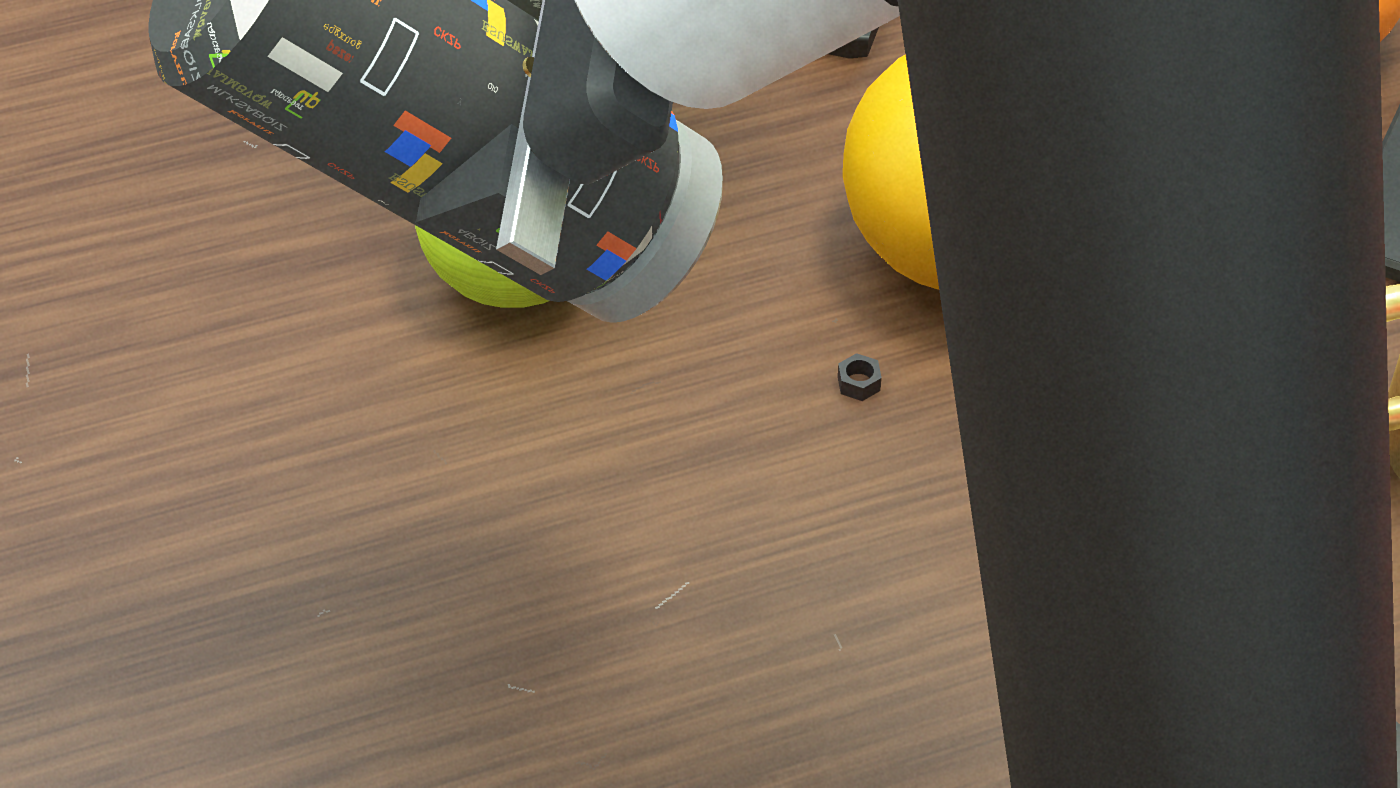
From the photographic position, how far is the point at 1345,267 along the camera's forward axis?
437 millimetres

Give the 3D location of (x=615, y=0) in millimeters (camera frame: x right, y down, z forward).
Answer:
(-19, -87, 596)

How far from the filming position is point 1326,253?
1.421 feet

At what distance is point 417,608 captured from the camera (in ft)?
2.644

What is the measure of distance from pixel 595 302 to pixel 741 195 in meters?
0.220

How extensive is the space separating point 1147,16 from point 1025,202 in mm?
41

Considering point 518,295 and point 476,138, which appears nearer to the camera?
point 476,138

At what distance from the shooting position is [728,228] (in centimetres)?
90.9

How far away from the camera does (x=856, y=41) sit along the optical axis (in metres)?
0.956

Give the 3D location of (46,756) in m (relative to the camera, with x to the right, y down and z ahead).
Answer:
(-0.187, 0.104, 0.771)

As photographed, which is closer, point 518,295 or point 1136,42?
point 1136,42

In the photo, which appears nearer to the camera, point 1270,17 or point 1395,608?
point 1270,17

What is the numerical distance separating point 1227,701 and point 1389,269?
0.442 metres

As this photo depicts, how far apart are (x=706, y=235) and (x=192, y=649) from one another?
21.4cm

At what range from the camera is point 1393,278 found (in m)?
0.892

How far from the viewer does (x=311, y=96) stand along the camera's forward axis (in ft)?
2.097

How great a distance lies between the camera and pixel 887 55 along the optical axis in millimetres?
965
